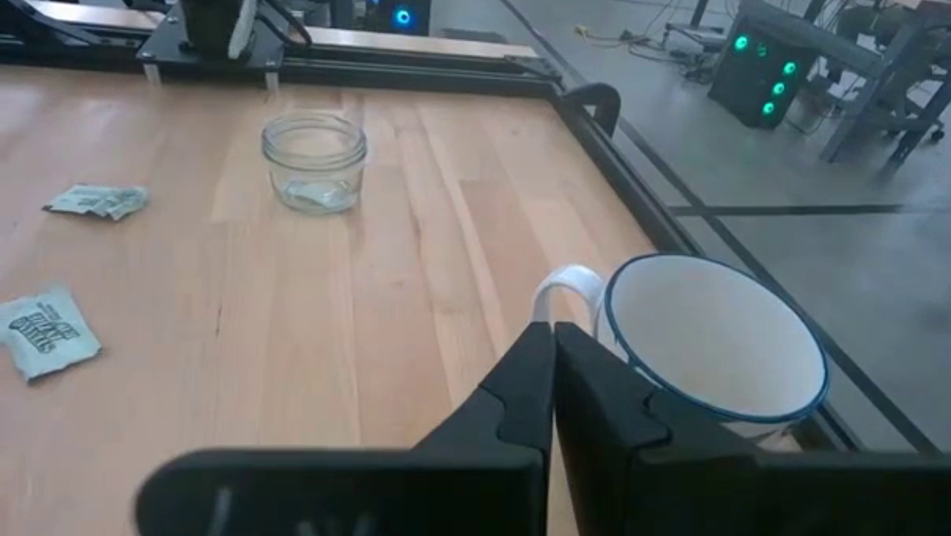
Distance from the claw tips to the mug is estimated at 4.9 inches.
